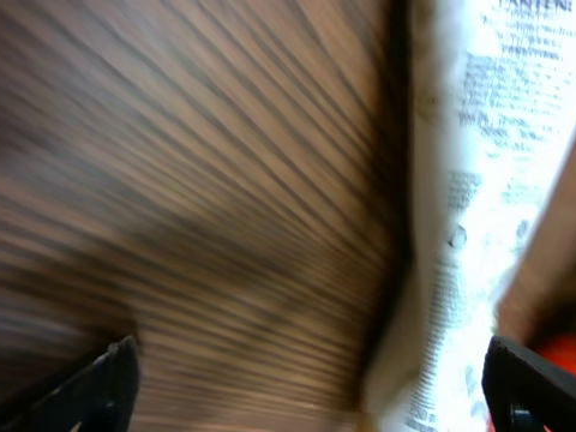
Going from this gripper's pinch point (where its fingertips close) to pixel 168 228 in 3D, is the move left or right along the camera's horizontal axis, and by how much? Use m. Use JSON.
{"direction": "left", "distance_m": 0.035}

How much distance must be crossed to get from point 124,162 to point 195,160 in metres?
0.016

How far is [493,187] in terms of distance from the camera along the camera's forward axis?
11.0 cm

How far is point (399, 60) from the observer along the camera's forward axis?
0.415ft

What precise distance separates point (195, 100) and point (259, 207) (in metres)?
0.035

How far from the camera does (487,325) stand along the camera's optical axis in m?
0.125

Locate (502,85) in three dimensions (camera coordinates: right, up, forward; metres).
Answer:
(0.059, 0.036, 0.103)

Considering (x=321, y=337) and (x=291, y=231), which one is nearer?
(x=291, y=231)

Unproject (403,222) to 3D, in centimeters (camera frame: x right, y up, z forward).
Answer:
(4.7, -0.3, 15.6)

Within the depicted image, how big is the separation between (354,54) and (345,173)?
0.121 feet

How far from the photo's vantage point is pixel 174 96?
0.297ft

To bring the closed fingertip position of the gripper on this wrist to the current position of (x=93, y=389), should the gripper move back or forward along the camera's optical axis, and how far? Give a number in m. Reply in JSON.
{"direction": "back", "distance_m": 0.017}

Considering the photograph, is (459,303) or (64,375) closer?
(64,375)

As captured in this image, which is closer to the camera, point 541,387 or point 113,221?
point 541,387

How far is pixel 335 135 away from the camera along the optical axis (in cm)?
12.1

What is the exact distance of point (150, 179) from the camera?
0.094m

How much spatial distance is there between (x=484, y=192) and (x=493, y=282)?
0.100 feet

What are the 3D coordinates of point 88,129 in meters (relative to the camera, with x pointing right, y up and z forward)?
(-0.041, 0.018, 0.083)

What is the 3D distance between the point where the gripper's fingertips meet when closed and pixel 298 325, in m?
0.045

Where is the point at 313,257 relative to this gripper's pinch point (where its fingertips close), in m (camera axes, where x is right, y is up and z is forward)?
(0.004, 0.020, 0.038)

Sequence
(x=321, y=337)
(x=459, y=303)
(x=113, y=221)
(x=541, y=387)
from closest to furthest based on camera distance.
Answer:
(x=541, y=387), (x=113, y=221), (x=459, y=303), (x=321, y=337)

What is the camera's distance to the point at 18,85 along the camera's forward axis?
0.244ft

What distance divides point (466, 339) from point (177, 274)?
93mm

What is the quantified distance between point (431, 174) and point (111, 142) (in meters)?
0.086

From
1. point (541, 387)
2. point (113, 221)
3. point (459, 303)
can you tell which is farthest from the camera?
point (459, 303)

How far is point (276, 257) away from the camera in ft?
0.405

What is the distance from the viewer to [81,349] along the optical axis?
9.8cm
